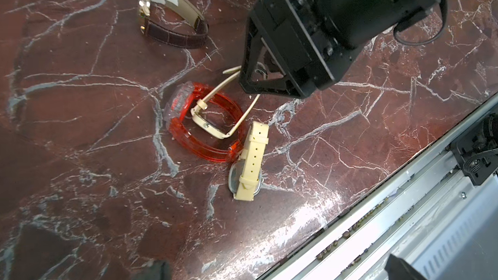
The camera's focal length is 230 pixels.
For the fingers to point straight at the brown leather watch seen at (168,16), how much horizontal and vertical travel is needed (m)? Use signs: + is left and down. 0.117, -0.090
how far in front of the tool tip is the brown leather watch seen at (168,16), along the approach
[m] 0.211
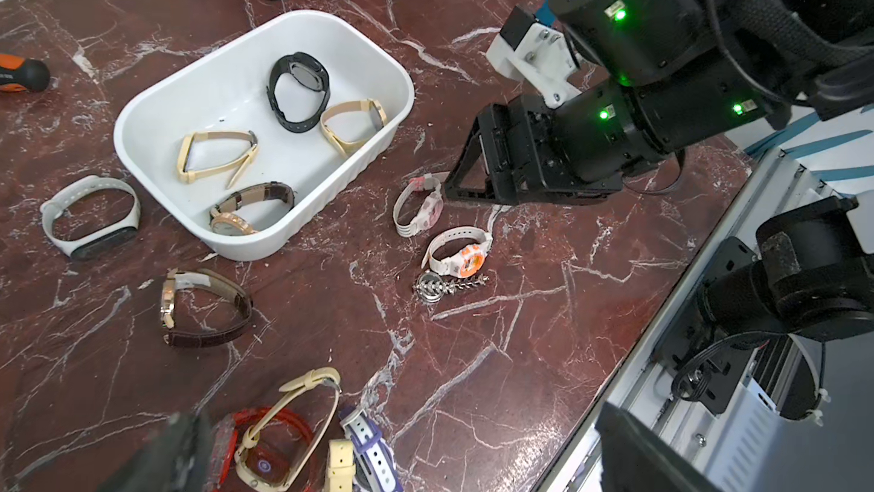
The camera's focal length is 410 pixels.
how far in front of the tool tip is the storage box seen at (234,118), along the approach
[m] 0.342
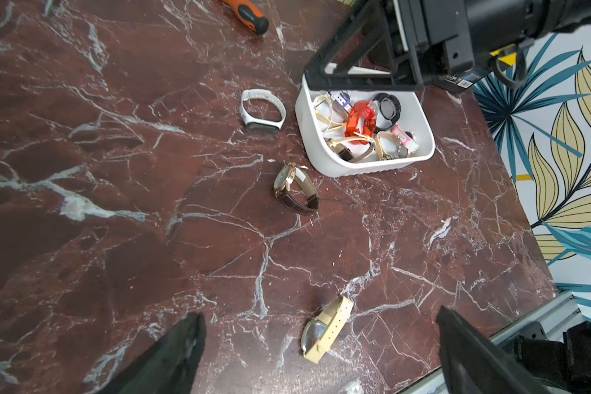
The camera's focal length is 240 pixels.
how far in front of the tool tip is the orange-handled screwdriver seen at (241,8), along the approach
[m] 0.396
